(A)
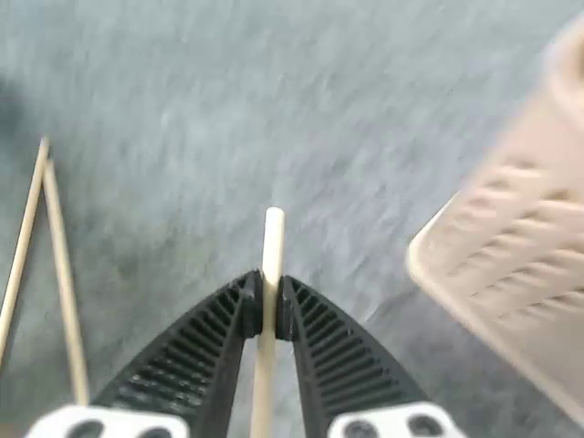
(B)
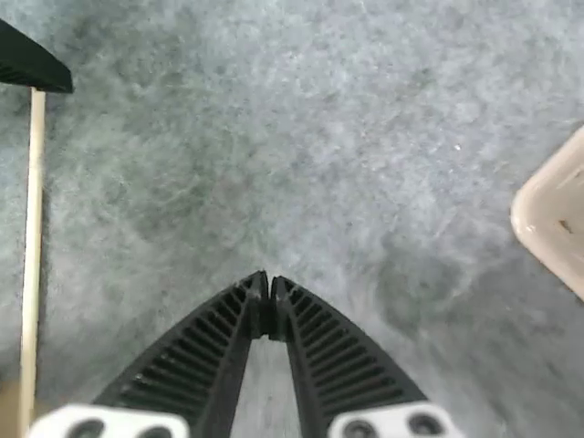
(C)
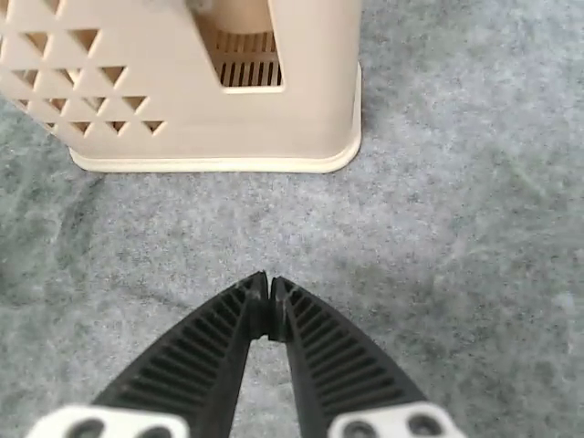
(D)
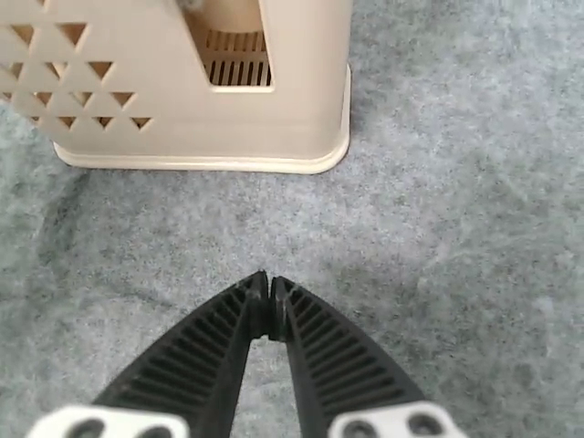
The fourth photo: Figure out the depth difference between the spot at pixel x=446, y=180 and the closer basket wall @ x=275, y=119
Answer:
2.5 centimeters
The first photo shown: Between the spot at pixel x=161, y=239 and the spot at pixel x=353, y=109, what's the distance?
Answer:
16.0 centimeters
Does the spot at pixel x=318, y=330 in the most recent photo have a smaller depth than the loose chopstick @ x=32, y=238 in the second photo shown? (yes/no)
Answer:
Yes
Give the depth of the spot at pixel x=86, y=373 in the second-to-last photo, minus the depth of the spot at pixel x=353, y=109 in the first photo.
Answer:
-12.5 centimeters
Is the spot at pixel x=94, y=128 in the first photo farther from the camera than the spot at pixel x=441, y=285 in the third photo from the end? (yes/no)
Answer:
Yes
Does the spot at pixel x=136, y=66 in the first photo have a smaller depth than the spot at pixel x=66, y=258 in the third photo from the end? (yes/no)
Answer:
No
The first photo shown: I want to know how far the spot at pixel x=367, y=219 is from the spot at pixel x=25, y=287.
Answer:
21.6 centimeters
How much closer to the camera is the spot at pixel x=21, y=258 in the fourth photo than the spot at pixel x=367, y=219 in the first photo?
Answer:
7.2 centimeters
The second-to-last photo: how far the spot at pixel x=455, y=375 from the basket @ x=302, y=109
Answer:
11.2 centimeters
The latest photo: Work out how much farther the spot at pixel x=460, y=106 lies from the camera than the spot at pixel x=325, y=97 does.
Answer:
4.6 centimeters
